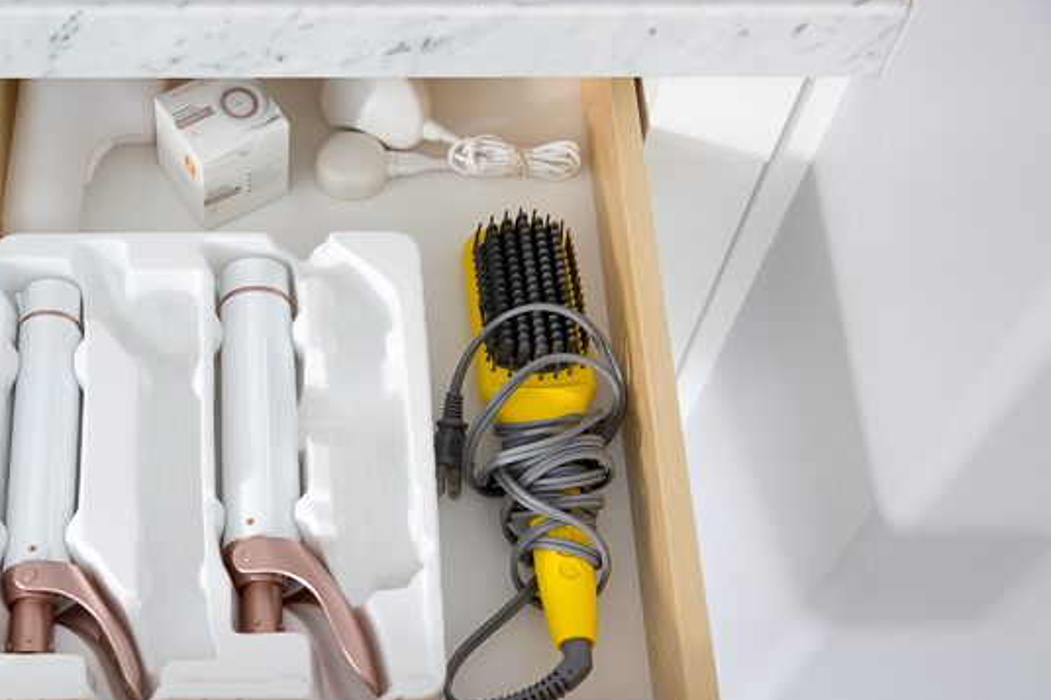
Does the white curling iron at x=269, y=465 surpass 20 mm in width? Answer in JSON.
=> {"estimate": true}
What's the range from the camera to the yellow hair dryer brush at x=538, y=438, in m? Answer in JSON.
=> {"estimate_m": 1.095}
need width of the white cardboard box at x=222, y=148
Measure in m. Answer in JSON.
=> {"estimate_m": 0.078}
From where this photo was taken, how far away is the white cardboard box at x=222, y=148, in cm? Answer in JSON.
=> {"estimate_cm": 114.5}
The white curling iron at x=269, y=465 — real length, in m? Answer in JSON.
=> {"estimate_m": 0.241}
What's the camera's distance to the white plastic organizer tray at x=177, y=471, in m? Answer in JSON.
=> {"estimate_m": 1.084}
